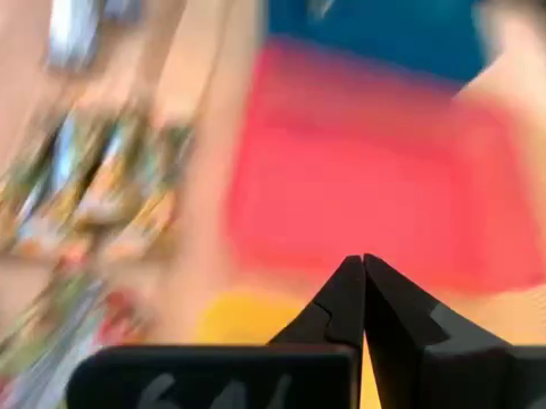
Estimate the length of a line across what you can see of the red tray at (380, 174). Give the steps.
Actual size ≈ 25.8 cm
Edge pixels: (241, 147), (530, 205)
Size in the image = √((530 - 241)² + (205 - 147)²) = 295 px
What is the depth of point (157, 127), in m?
0.290
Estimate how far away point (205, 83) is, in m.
0.355
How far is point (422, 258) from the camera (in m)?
0.329
